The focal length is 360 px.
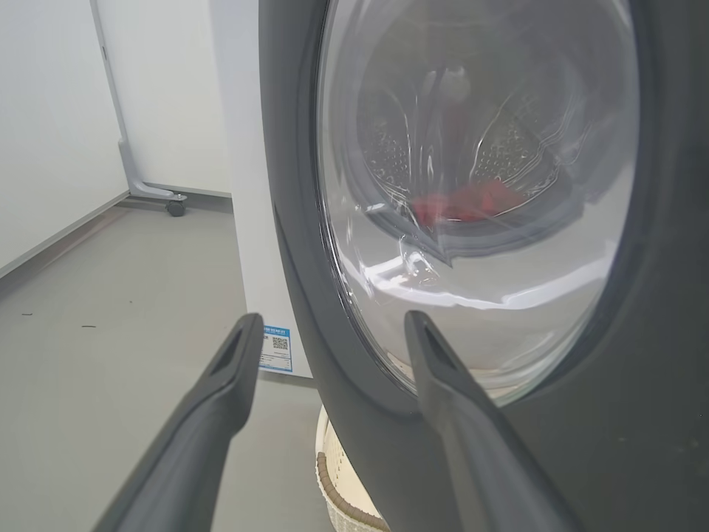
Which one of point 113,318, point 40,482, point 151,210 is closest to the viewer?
point 40,482

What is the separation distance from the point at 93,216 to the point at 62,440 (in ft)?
2.098

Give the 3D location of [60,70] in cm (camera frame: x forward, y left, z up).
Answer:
(72.1, 64.8, 43.2)

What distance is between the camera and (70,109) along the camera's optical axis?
77.1 centimetres

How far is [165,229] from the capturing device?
3.240 ft

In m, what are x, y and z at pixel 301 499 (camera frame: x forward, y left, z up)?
(0.474, 0.070, -0.308)

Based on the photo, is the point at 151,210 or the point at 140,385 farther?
the point at 151,210

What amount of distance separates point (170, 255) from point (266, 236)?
559 millimetres

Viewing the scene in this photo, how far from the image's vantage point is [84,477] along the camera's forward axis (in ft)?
1.491

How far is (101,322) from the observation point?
68.6cm

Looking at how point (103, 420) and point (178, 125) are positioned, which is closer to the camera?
point (103, 420)

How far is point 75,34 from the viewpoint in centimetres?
73.3

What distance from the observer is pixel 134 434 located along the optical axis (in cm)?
51.2

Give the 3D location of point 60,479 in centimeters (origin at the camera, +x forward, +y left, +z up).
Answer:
(44.8, 39.3, -28.8)

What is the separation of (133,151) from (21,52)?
1.130 feet

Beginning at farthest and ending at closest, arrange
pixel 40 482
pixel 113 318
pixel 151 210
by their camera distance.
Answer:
1. pixel 151 210
2. pixel 113 318
3. pixel 40 482

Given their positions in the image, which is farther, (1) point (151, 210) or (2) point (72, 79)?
(1) point (151, 210)

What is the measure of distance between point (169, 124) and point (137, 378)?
2.141 ft

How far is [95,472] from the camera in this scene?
1.517 ft

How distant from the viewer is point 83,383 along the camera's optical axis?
1.874 ft

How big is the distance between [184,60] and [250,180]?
616 millimetres

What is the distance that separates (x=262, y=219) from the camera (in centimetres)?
44.3

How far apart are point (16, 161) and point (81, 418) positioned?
0.565 m
